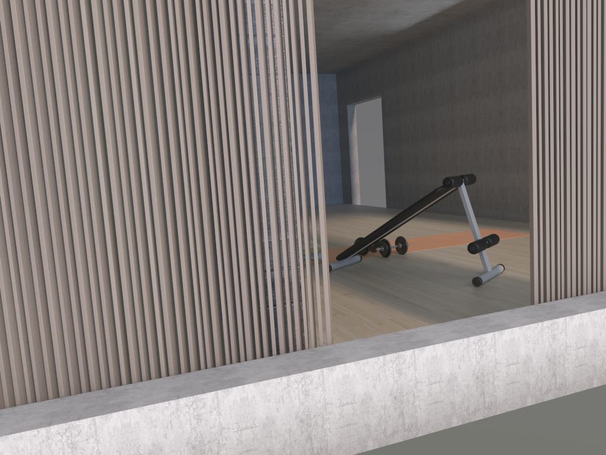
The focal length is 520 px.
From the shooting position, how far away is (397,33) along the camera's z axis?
793 centimetres

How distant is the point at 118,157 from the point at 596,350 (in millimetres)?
1905

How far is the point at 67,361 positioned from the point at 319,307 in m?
0.82

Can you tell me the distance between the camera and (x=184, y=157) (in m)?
1.63

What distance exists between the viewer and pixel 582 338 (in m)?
2.03

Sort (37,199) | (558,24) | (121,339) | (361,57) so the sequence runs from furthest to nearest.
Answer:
(361,57)
(558,24)
(121,339)
(37,199)

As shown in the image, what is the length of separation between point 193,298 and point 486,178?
6184 mm

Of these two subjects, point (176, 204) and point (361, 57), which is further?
point (361, 57)

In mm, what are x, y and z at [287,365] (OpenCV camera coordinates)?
(-48, 442, 1684)

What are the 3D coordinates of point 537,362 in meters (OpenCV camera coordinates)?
(0.87, 0.50, 1.95)

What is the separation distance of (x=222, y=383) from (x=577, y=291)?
1619 mm

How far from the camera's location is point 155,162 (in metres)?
1.62

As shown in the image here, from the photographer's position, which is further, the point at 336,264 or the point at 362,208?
the point at 362,208

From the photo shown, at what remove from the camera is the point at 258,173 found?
2251 millimetres

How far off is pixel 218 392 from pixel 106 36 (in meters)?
1.09

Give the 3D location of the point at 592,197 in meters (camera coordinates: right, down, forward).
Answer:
(1.25, -0.13, 2.28)

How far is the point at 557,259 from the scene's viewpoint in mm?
2223

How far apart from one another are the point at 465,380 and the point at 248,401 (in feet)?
2.57

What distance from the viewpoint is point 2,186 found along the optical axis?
4.81 ft

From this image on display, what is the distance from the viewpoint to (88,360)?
1592 mm

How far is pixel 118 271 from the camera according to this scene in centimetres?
163

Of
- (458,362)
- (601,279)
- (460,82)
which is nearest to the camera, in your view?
(458,362)

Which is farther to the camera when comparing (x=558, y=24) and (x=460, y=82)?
(x=460, y=82)
